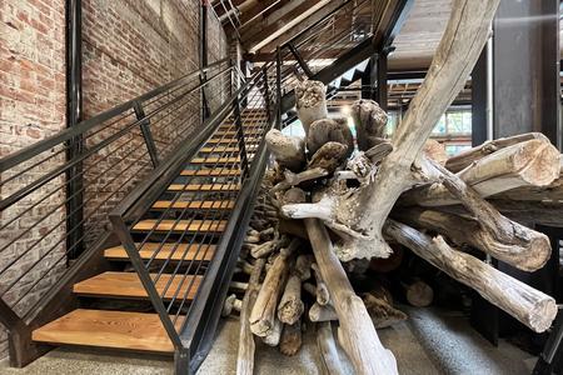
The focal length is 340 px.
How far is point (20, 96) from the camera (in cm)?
328.9
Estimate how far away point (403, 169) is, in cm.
200.0
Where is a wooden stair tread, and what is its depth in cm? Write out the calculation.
Position in the image: (108, 330)
Edges: (34, 330), (178, 328)
Size in pixels = √((178 − 34)² + (330 − 328)²) = 144 px
Actual size ≈ 125.1 cm
Distance from the camera = focal length × actual size / size in pixels = 340 × 125.1 / 144 = 295.4 cm
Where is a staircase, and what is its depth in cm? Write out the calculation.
Position in the image: (164, 251)
Edges: (91, 344), (264, 111)
Size in pixels = √((264 − 91)² + (344 − 111)²) = 290 px
Actual size ≈ 316.5 cm
Distance from the camera = focal length × actual size / size in pixels = 340 × 316.5 / 290 = 371.1 cm
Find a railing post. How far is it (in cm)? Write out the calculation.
Position in the image: (145, 278)
Edges: (113, 215), (179, 349)
Size in pixels = √((179 − 113)² + (349 − 215)²) = 149 px
Actual size ≈ 98.5 cm
Distance from the camera = focal length × actual size / size in pixels = 340 × 98.5 / 149 = 224.8 cm
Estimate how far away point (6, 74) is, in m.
3.170
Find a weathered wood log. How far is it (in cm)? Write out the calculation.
Position in the image: (479, 278)
Edges: (385, 224), (552, 319)
Size in pixels = √((552 − 385)² + (319 − 224)²) = 192 px
Actual size ≈ 118.2 cm
Distance from the camera = focal length × actual size / size in pixels = 340 × 118.2 / 192 = 209.3 cm
